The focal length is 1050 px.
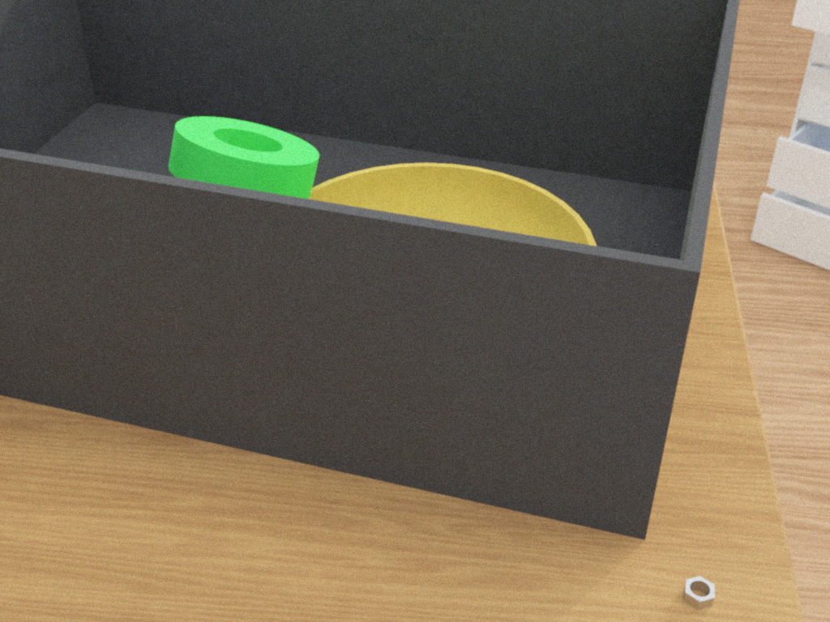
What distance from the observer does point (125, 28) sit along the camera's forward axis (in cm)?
62.5

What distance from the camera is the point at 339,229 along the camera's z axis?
1.126 ft

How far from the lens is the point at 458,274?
0.340 metres

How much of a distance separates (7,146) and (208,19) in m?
0.134

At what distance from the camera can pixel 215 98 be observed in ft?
2.085

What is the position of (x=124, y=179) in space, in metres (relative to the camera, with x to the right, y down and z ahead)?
(-0.099, -0.045, 0.357)

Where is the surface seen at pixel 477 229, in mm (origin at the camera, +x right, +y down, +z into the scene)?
(20, -26, 332)

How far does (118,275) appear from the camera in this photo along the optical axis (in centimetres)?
38.5

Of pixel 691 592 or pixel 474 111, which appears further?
pixel 474 111

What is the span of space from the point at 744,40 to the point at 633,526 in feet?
9.542

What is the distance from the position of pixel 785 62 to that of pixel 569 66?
101.65 inches

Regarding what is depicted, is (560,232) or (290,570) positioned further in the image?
(560,232)

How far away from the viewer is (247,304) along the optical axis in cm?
37.5

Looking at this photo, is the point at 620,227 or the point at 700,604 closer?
the point at 700,604

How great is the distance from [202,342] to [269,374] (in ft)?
0.092

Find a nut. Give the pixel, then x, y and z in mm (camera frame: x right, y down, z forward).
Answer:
[700,586], at (100, 96, 367)

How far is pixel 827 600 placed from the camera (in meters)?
1.458

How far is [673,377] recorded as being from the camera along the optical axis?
0.339 metres
